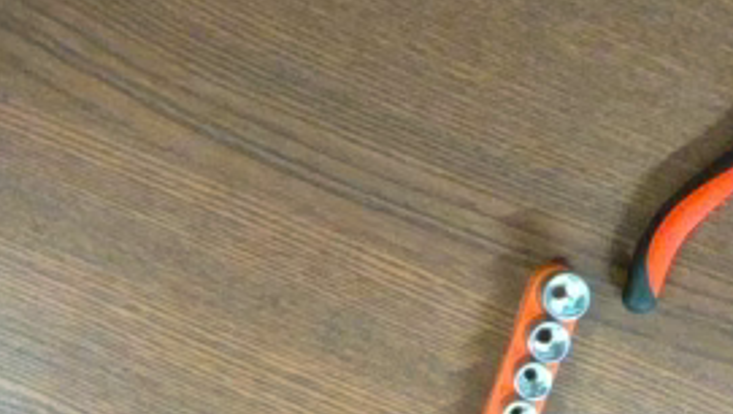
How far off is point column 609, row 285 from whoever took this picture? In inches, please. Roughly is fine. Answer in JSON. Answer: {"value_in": 12}
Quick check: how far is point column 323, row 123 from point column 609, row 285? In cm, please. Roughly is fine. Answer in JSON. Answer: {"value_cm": 12}
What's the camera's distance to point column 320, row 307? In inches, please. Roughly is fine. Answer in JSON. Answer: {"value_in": 13}
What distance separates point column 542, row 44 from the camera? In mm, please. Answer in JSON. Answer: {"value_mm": 311}
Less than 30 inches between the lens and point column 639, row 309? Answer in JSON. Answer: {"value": true}
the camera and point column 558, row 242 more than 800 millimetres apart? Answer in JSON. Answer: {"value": false}
